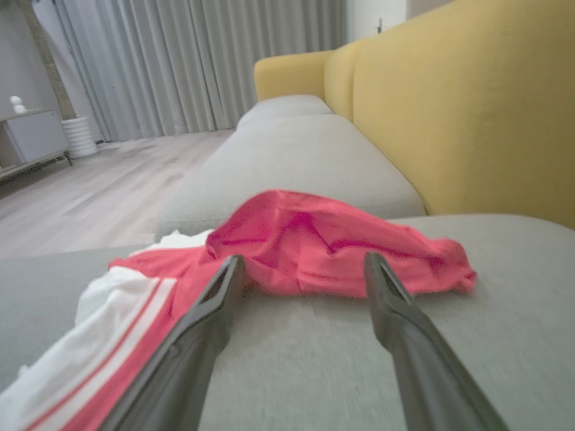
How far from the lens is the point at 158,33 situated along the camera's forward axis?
320.6 cm

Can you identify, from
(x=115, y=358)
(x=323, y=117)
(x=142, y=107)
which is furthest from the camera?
(x=142, y=107)

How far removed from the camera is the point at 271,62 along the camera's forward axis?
262.4 centimetres

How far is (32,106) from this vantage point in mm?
2740

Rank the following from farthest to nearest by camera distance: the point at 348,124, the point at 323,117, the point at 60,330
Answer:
the point at 323,117, the point at 348,124, the point at 60,330

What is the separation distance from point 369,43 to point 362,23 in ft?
4.87

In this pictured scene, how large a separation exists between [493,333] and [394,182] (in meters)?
0.45

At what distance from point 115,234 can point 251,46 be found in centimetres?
268.2

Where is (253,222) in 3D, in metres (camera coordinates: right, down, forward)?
(-0.033, 0.007, 0.289)

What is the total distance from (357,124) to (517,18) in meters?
0.96

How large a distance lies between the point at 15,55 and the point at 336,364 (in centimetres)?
370.4

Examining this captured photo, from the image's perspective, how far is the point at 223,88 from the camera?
3.41 m

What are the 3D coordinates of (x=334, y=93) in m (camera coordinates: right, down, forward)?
(0.297, -0.767, 1.906)

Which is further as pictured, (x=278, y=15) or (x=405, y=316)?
(x=278, y=15)

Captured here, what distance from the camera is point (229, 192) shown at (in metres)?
0.63

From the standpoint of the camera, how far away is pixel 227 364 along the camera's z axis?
210mm

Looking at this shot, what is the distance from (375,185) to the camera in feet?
1.99

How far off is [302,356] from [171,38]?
12.409 ft

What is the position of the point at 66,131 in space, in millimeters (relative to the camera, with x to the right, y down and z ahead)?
(-2029, -766, 2814)

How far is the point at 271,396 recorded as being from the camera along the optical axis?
0.610 ft

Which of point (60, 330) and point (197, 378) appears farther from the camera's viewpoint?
point (60, 330)

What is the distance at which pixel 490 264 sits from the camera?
11.66 inches

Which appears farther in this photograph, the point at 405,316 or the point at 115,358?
the point at 115,358
